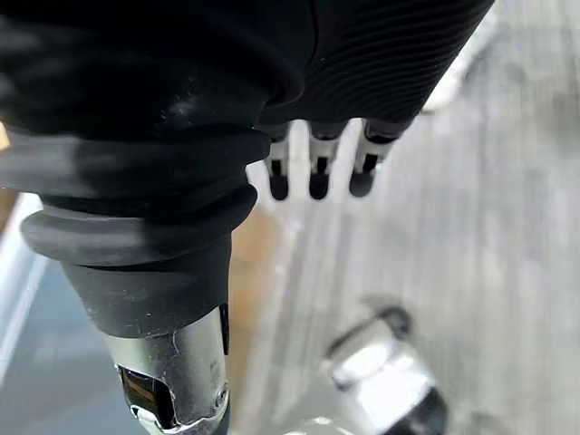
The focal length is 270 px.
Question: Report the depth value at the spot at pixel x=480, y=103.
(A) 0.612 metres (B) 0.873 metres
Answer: (A)

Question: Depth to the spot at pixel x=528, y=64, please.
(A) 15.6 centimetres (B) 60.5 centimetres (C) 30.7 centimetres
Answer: (B)

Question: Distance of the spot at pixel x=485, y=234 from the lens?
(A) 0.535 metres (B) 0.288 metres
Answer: (A)

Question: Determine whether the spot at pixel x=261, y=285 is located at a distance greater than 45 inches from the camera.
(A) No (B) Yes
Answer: (A)

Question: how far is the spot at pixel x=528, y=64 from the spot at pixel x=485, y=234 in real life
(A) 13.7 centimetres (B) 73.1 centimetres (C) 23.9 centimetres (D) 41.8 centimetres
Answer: (D)

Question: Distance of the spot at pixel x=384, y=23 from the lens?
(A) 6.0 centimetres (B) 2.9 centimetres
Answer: (A)

